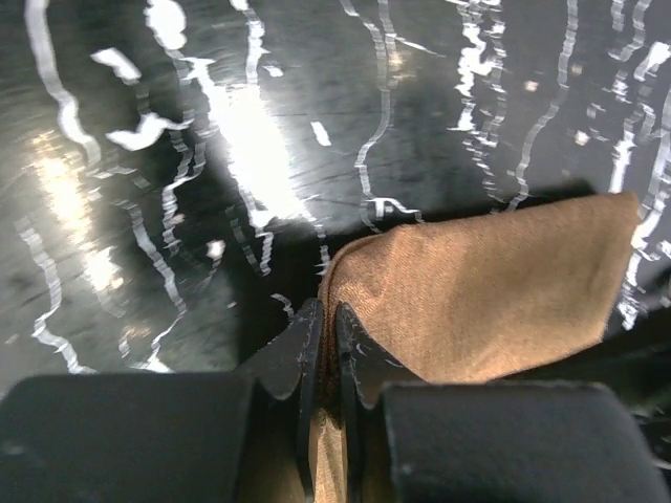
the depth at the surface at (127, 88)? Answer in cm. -> Maybe 12.5 cm.
the depth at the surface at (350, 230)? Answer in cm. -> Maybe 17.7 cm.
the depth at the surface at (557, 136)? Answer in cm. -> Maybe 20.1 cm.
the depth at the surface at (333, 161)? Answer in cm. -> Maybe 16.2 cm.
